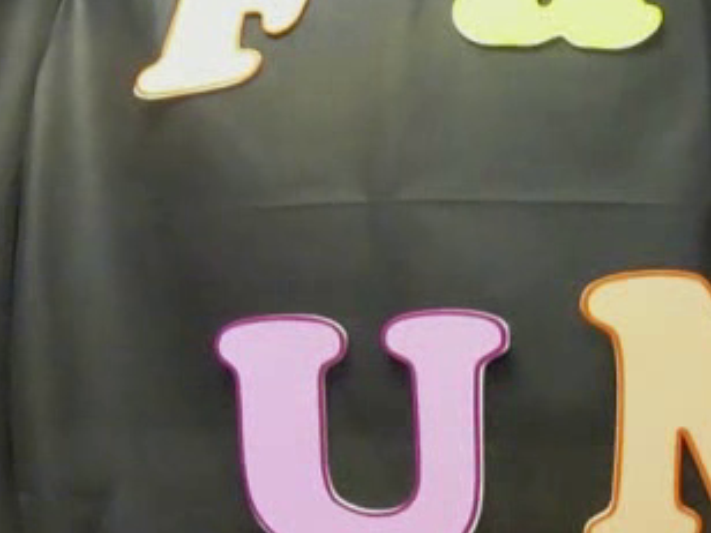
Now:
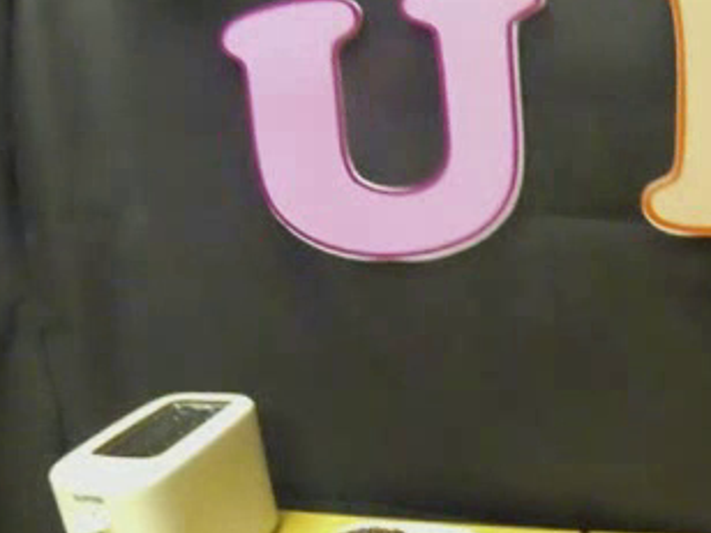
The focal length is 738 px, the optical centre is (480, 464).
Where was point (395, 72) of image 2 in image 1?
[374, 398]
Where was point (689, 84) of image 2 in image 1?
[625, 427]
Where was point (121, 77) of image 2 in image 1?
[120, 364]
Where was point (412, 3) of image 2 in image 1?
[392, 337]
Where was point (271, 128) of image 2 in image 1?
[259, 441]
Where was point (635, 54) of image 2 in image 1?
[582, 392]
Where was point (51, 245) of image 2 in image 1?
[45, 512]
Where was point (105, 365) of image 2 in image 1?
out of view
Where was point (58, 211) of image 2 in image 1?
[54, 481]
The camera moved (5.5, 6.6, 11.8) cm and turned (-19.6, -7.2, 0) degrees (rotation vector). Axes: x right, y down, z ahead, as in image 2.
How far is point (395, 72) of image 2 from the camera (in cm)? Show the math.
Same point in image 1: (374, 398)
Lens distortion: too large to triangulate
Estimated depth ≈ 54.1 cm
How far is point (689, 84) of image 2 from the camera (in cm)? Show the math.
Same point in image 1: (625, 427)
Lens distortion: too large to triangulate
Estimated depth ≈ 48.8 cm
